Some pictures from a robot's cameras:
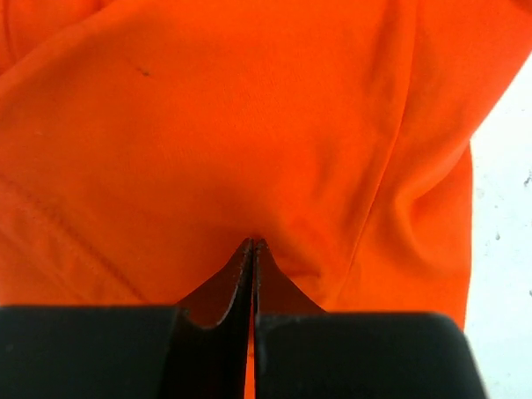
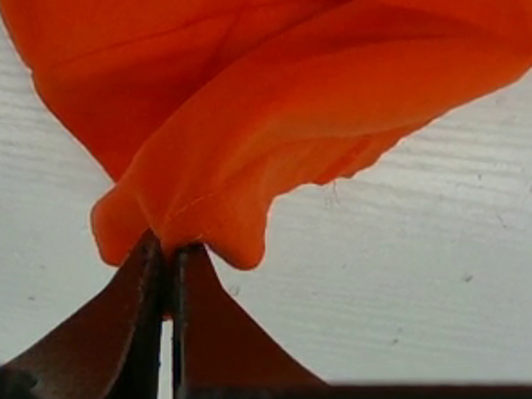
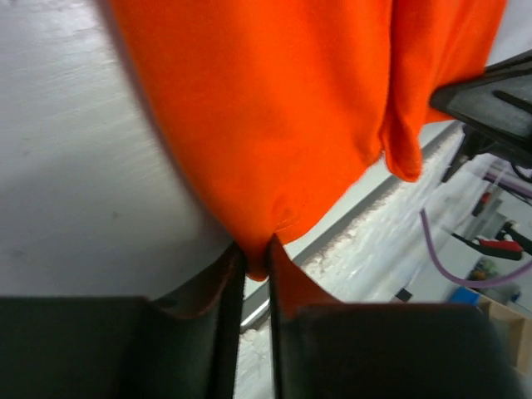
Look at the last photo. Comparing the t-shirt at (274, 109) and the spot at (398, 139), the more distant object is the spot at (398, 139).
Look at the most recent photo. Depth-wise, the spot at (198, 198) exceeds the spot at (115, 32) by 0.05 metres.
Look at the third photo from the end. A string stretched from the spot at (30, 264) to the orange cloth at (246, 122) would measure 0.11 metres.
